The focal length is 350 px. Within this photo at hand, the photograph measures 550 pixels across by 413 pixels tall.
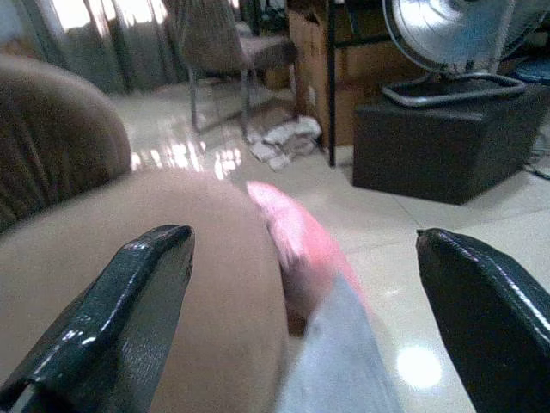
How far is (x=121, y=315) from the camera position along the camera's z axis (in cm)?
6.2

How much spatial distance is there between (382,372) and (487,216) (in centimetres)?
82.9

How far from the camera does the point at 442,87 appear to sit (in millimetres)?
1101

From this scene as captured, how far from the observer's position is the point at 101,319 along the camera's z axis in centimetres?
6.0

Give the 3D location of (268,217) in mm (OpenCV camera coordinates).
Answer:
(-16, 22, 657)

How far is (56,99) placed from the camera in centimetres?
64.2

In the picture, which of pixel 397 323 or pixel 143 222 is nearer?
pixel 143 222

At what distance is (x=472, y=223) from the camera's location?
3.389 ft

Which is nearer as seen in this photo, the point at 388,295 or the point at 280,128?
the point at 388,295

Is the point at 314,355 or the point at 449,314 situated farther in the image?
the point at 314,355

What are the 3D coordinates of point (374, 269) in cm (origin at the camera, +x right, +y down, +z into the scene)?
(25.5, 17.0, 92.9)

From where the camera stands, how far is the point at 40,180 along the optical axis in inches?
25.73

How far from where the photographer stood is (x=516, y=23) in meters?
0.969

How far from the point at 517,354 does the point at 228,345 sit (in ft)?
1.198

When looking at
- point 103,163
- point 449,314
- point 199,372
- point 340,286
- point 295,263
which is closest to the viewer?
point 449,314

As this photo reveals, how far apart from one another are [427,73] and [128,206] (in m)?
1.029

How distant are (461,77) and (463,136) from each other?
0.298 m

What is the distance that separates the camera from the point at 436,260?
3.70 inches

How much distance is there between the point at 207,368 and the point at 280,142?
3.802 feet

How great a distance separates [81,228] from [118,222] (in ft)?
0.214

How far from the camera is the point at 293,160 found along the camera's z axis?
1.457m

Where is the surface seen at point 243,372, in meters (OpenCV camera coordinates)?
(-0.036, 0.180, 0.378)

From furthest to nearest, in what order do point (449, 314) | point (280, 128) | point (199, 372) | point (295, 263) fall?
1. point (280, 128)
2. point (295, 263)
3. point (199, 372)
4. point (449, 314)
